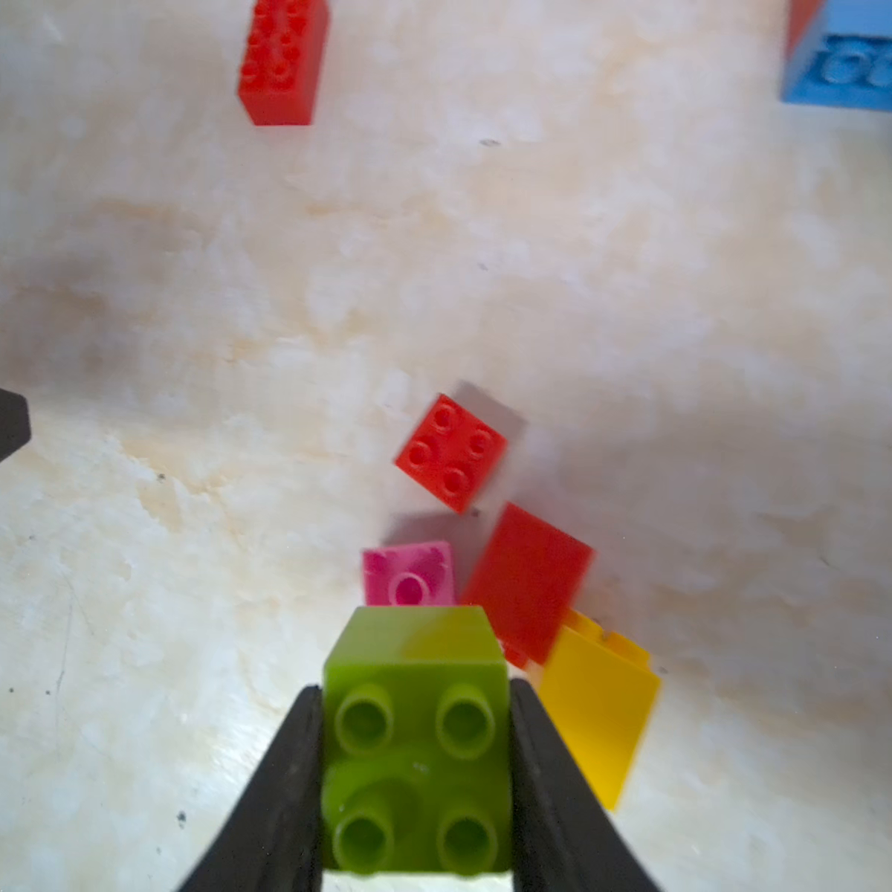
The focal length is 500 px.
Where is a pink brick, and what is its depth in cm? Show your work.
Position in the image: (408, 574)
Edge pixels: (363, 578), (452, 572)
Apparent size = √((452 - 363)² + (578 - 572)²) = 89 px
True size ≈ 3.2 cm
Depth = focal length · true size / apparent size = 500 · 3.2 / 89 = 18.0 cm
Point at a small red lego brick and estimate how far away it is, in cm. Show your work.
Position in the image: (453, 450)
Edge pixels: (427, 489), (475, 417)
Apparent size = √((475 - 427)² + (489 - 417)²) = 87 px
True size ≈ 3.1 cm
Depth = focal length · true size / apparent size = 500 · 3.1 / 87 = 17.8 cm
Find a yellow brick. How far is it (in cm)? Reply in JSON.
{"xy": [596, 685], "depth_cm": 15.4}
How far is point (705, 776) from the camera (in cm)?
17.1
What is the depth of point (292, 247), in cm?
23.9
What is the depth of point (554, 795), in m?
0.067
